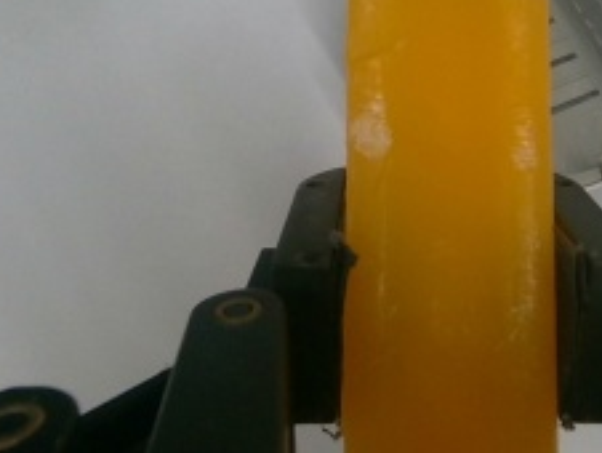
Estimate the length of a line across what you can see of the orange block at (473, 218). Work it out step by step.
Actual size ≈ 3.1 cm
Edge pixels: (344, 218), (552, 218)
Size in pixels = 552 - 344 = 208 px
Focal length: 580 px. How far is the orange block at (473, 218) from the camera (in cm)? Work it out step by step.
Distance from the camera = focal length * actual size / size in pixels = 580 * 3.1 / 208 = 8.6 cm
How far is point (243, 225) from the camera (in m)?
0.229
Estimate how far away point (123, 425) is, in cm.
6.4
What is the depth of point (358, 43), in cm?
8.9
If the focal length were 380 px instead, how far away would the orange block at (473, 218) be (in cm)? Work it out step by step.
Distance from the camera = focal length * actual size / size in pixels = 380 * 3.1 / 208 = 5.7 cm
